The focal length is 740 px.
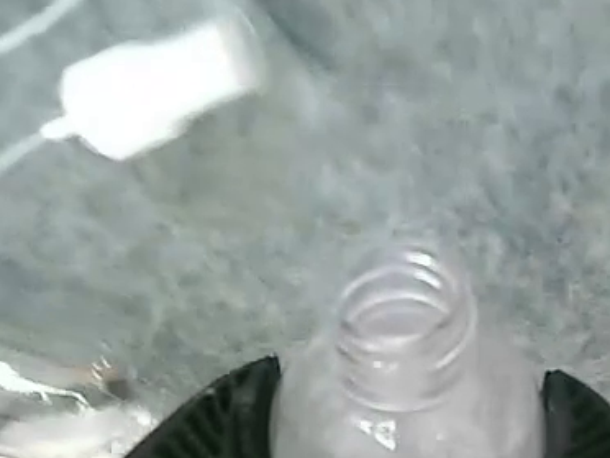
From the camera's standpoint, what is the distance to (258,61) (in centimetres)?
17.7

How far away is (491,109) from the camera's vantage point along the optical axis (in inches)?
6.79

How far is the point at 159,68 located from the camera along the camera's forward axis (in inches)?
6.51

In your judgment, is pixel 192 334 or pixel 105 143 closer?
pixel 105 143

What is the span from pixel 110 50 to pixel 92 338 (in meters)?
0.089

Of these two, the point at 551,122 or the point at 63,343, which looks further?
the point at 63,343

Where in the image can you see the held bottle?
(402, 327)

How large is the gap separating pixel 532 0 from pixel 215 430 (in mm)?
112

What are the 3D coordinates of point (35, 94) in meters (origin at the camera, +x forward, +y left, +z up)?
(0.193, 0.066, 0.033)

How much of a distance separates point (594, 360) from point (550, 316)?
20mm

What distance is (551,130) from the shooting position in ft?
0.565

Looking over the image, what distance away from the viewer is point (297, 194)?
19.2 centimetres

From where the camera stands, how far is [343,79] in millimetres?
175

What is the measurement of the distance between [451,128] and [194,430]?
0.099 metres

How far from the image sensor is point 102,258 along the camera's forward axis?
21.3 centimetres

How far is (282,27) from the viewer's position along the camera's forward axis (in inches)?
6.79

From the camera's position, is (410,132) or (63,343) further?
(63,343)

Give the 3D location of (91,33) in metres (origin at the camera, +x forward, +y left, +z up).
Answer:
(0.182, 0.050, 0.045)
